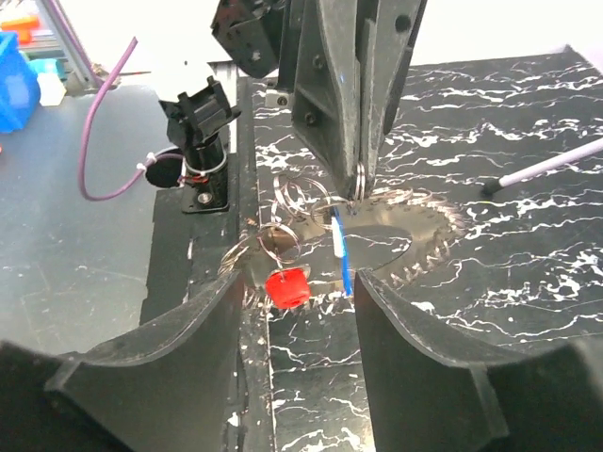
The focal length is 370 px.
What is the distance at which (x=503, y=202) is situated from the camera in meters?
0.542

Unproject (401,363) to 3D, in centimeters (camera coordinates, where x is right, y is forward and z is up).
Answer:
(2.2, 8.0, -2.9)

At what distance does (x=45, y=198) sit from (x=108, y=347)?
0.625 metres

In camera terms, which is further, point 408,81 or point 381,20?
point 408,81

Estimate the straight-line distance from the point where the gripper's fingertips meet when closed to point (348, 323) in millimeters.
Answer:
309

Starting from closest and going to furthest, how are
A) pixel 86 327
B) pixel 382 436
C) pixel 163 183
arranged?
pixel 382 436 → pixel 86 327 → pixel 163 183

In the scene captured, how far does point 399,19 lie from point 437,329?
14.3cm

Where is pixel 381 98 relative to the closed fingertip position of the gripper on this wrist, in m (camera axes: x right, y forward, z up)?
(0.035, 0.009, 0.076)

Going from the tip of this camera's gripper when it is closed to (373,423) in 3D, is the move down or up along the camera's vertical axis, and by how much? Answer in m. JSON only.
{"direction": "down", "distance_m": 0.038}

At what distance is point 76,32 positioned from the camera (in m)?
0.696

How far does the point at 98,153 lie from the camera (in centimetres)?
63.2

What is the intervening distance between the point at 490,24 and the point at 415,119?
1.038 ft

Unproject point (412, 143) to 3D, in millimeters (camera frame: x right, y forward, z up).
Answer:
(186, 624, 146)

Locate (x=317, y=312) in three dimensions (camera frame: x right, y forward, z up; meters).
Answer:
(0.019, 0.448, -0.100)

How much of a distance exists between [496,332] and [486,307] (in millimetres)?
32

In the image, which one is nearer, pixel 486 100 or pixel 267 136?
pixel 267 136

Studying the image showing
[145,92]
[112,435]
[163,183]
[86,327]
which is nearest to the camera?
[112,435]

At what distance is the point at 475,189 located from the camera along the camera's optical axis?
0.558 metres

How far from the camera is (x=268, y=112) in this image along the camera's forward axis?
0.684 meters

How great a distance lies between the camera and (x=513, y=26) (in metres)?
0.774

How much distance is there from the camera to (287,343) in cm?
42.6

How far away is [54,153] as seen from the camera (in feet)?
2.091

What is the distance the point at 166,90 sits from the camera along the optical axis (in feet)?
1.516

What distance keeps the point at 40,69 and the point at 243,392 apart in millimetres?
752

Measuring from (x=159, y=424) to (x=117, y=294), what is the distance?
0.460 metres

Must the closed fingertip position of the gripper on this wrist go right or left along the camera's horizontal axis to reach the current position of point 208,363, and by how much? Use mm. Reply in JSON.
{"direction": "left", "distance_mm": 22}

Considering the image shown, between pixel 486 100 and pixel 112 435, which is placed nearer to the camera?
pixel 112 435
